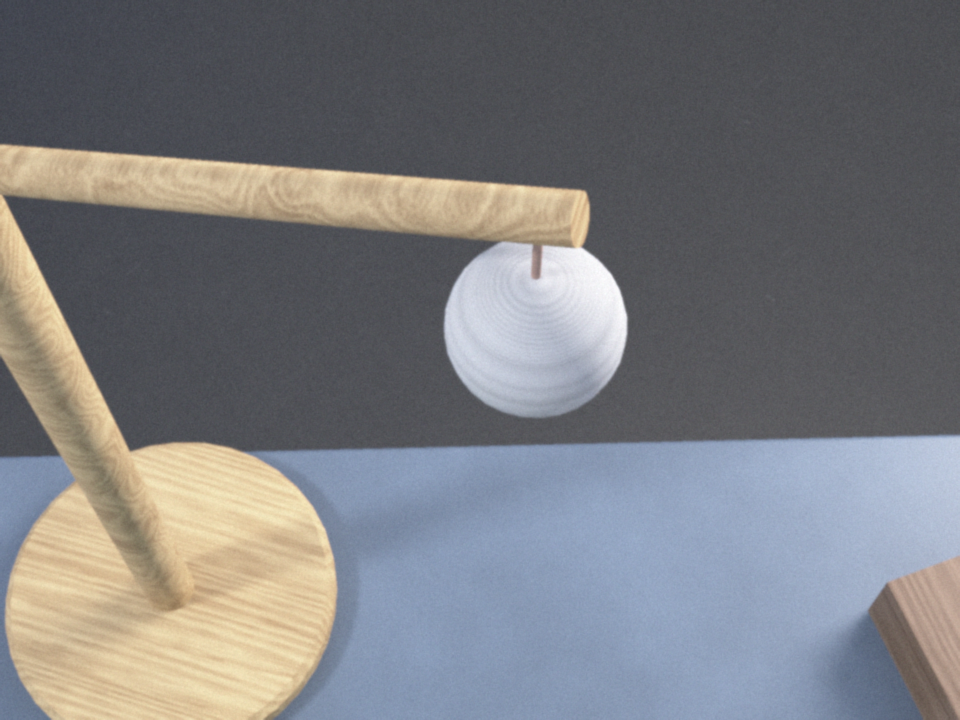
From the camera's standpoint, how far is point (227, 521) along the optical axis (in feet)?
1.988

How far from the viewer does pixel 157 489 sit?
61.3 centimetres

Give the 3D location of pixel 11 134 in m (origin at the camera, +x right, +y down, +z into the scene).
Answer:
(-0.544, -0.262, 1.714)

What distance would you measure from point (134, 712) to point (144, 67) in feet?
4.312

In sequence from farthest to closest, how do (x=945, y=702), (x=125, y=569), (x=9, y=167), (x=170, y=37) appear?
(x=170, y=37) > (x=125, y=569) > (x=945, y=702) > (x=9, y=167)

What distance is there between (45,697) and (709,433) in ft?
3.421

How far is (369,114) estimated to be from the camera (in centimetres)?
172.7

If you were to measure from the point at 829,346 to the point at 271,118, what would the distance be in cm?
68.8

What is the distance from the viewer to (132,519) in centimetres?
50.7

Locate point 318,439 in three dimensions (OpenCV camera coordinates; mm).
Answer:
(-167, 82, 1527)

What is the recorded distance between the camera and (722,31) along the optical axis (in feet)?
5.861

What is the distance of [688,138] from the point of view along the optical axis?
5.611 ft

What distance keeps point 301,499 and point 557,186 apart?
1.108m

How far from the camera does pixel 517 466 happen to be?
0.633 m

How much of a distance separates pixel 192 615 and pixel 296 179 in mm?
327

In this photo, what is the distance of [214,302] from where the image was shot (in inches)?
63.21

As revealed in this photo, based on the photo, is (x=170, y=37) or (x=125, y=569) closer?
(x=125, y=569)

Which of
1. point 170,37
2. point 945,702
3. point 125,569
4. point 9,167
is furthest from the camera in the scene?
point 170,37

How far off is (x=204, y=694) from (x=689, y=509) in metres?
0.213

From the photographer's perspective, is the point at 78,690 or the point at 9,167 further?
the point at 78,690

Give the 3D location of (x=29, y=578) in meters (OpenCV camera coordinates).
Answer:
(-0.181, 0.088, 0.594)

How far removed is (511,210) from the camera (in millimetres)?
283

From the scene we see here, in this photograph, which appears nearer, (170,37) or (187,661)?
(187,661)
